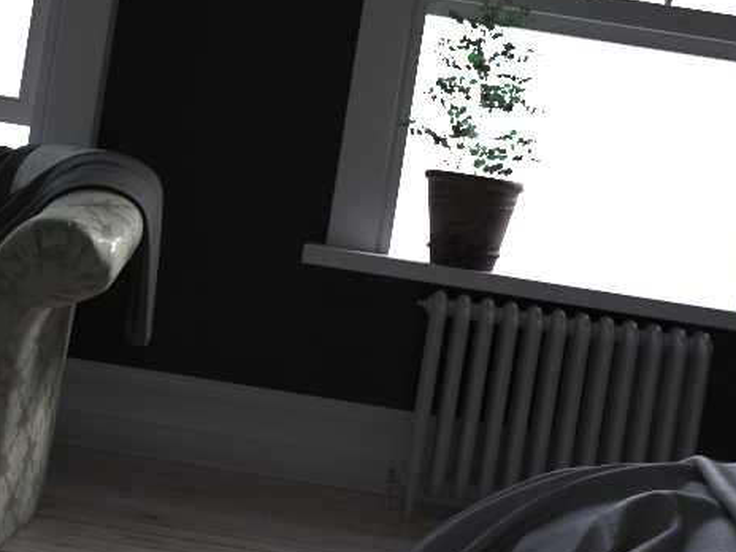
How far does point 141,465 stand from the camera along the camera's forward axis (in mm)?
5254

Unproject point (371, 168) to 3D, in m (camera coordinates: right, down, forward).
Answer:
(0.01, -0.40, 5.25)

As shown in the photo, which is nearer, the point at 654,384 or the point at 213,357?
the point at 654,384

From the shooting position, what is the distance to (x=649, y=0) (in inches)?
207

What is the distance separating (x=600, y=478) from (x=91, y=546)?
1885 mm

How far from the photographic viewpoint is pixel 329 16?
5351 millimetres

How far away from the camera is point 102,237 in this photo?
12.3 ft

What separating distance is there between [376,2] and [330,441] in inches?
66.1

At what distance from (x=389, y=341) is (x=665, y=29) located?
62.0 inches

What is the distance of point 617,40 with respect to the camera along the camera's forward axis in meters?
5.30

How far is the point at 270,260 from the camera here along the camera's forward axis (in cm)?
540

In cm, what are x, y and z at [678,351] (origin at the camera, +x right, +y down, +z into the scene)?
(111, 27, 505)

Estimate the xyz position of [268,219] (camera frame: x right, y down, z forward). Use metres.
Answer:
(-0.38, -0.22, 5.40)

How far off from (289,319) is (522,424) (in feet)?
3.26

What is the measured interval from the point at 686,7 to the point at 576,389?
150cm

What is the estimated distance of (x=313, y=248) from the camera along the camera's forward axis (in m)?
5.11

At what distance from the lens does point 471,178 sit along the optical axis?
5040mm

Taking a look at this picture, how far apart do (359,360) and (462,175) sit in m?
0.87

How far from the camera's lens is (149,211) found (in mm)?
4110
